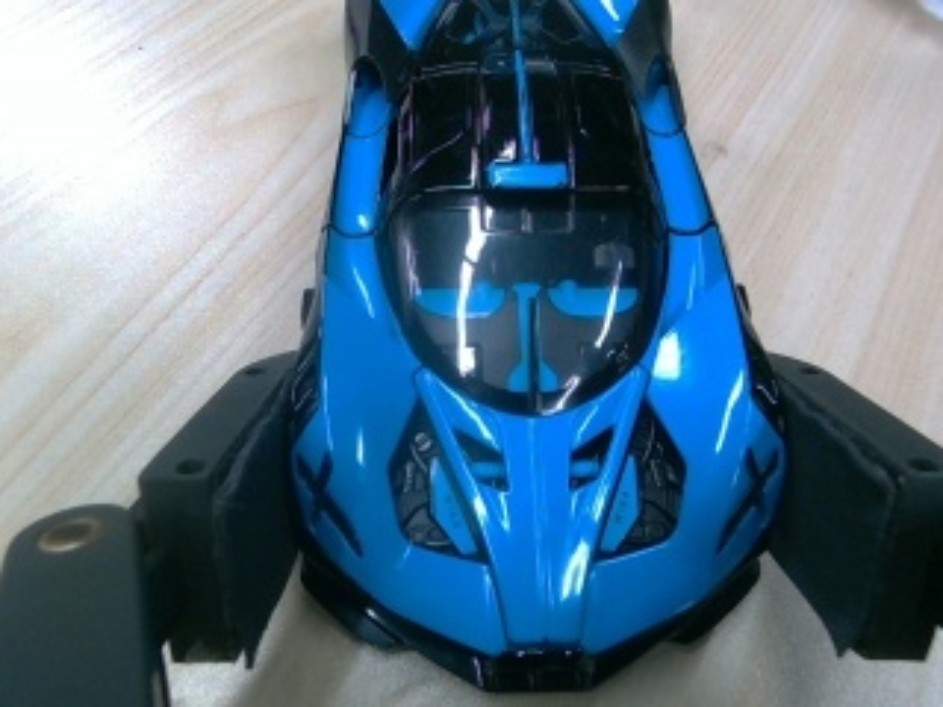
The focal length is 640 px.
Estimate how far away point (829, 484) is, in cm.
6.8
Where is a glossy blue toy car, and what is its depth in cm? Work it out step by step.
Pixel: (537, 443)
Edge pixels: (305, 344), (758, 344)
Apparent size = 758 - 305 = 453 px
Real size ≈ 6.4 cm
Depth = focal length * real size / apparent size = 640 * 6.4 / 453 = 9.0 cm
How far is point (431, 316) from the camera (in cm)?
9.3
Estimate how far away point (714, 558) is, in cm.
8.1
